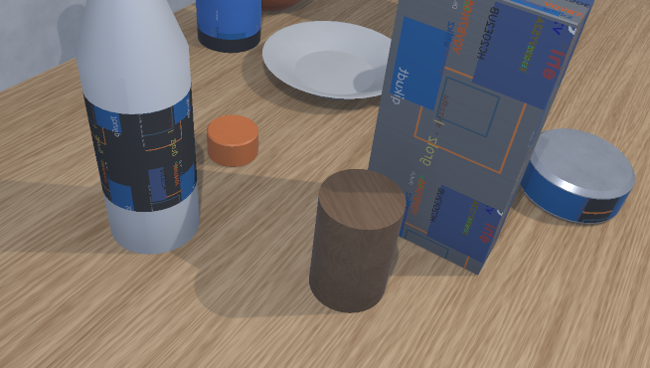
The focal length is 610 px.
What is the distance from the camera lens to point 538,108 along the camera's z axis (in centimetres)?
33.0

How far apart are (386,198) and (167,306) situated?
151 mm

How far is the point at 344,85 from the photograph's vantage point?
57.9 cm

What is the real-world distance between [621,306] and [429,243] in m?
0.137

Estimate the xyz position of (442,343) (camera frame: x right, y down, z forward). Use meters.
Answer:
(0.074, 0.099, 0.379)

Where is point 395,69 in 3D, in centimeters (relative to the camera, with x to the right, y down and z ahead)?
(4.2, -6.9, 36.6)

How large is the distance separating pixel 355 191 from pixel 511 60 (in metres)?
0.115

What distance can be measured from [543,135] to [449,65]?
187 mm

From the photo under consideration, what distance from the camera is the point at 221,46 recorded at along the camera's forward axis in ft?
1.985

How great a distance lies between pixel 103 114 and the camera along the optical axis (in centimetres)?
33.8

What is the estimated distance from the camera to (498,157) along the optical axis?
360 mm

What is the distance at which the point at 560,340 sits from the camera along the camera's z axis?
388mm

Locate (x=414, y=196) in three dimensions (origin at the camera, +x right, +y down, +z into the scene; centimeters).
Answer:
(6.1, 0.8, 41.3)

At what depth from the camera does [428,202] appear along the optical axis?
410 millimetres

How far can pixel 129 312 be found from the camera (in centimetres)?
37.6

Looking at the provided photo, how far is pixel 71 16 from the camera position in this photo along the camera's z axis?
3.032 feet

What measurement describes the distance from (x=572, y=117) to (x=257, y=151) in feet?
1.014
